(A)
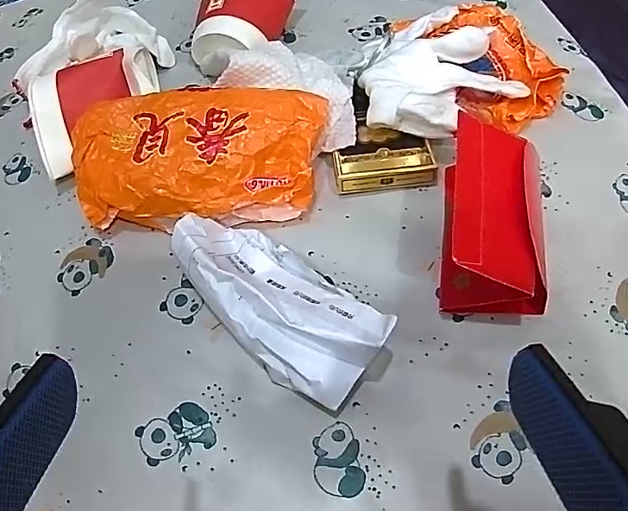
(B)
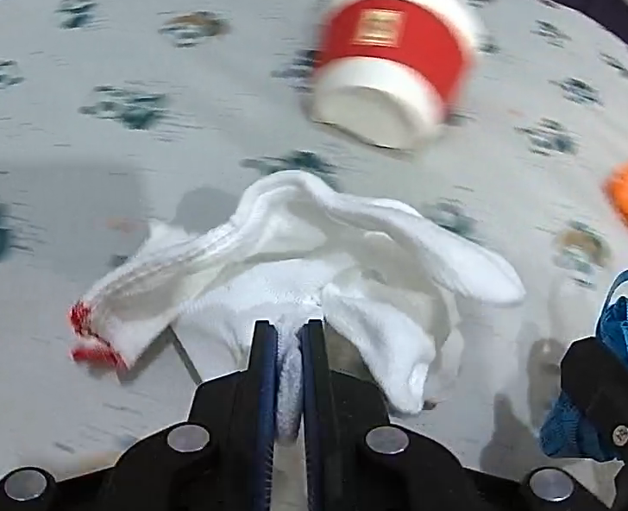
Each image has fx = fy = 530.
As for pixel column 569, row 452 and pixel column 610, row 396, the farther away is pixel column 569, row 452.
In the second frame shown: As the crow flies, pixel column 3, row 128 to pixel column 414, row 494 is 21.7 cm.
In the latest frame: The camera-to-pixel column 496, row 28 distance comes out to 33.2 cm.
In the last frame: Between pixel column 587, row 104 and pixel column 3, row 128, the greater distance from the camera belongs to pixel column 587, row 104.
